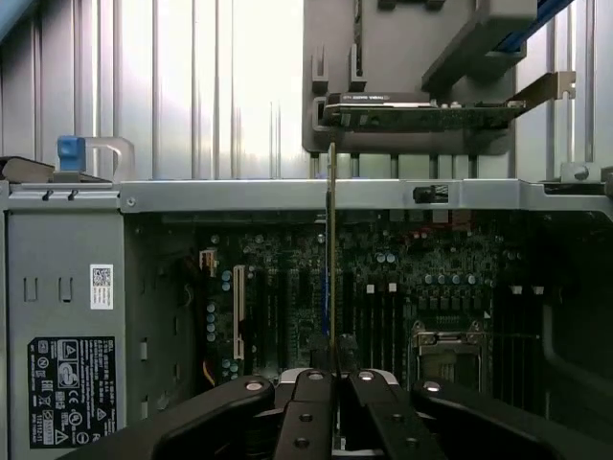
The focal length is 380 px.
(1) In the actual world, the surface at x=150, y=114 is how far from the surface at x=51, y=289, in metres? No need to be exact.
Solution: 0.22 metres
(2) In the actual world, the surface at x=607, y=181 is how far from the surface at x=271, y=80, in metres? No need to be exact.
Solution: 0.29 metres
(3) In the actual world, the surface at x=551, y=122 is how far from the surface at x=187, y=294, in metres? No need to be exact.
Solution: 0.39 metres
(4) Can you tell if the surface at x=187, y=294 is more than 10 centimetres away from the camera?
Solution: Yes
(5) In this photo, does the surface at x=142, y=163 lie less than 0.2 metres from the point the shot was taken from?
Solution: No
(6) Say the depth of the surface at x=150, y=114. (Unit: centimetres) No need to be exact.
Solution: 37 centimetres
